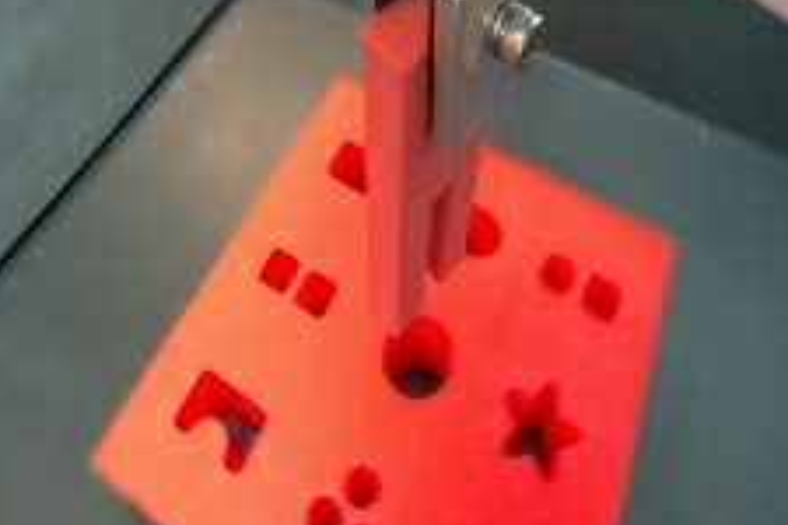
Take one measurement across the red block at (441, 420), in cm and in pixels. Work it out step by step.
Real size ≈ 22.6 cm
Edge pixels: (197, 298), (616, 508)
Size in pixels = √((616 − 197)² + (508 − 298)²) = 469 px
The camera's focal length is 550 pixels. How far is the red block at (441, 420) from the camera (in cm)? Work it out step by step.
Depth = focal length × real size ÷ size in pixels = 550 × 22.6 ÷ 469 = 26.5 cm
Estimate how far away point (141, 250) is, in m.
0.372
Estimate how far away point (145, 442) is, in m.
0.264
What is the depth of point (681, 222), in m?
0.379
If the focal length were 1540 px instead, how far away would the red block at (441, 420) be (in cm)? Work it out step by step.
Depth = focal length × real size ÷ size in pixels = 1540 × 22.6 ÷ 469 = 74.2 cm
